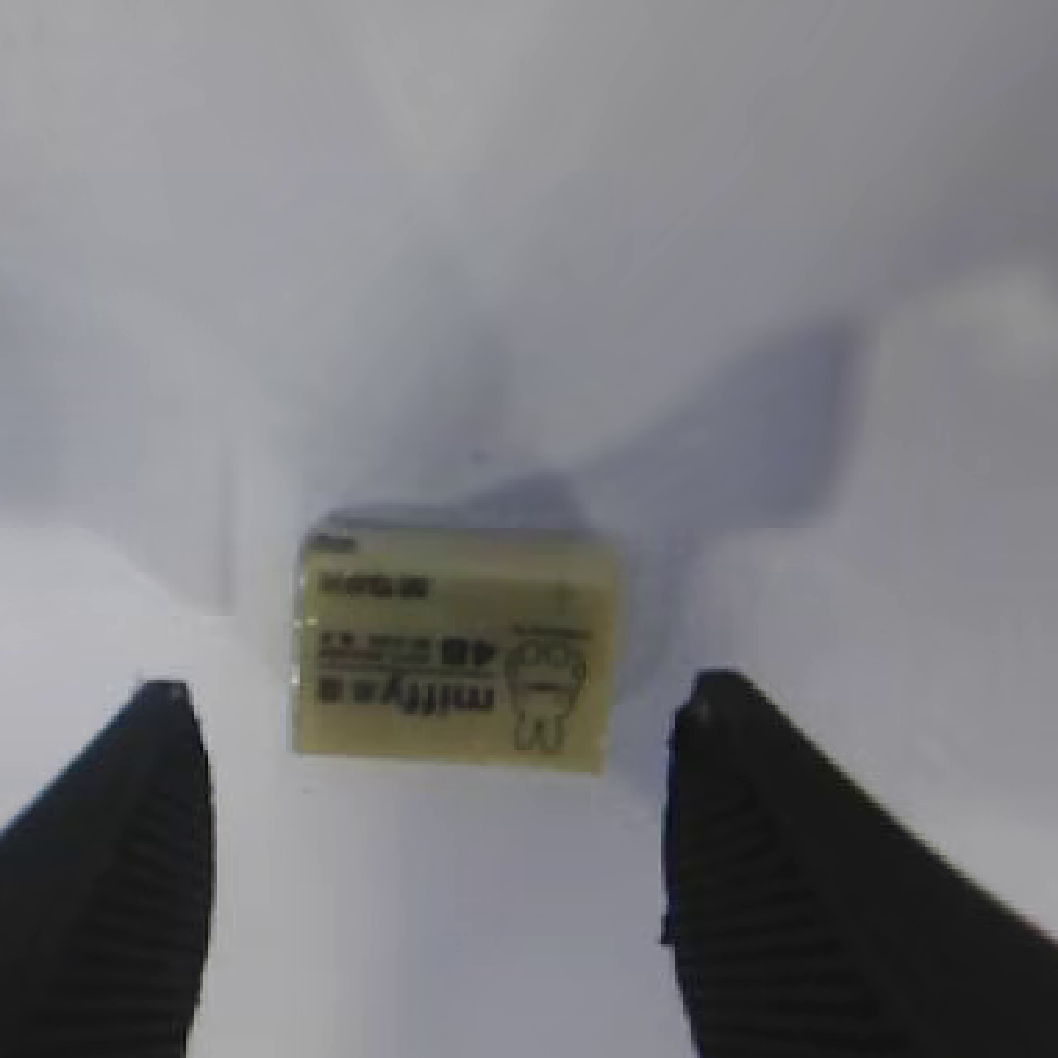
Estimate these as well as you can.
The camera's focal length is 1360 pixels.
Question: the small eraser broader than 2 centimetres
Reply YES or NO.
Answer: YES

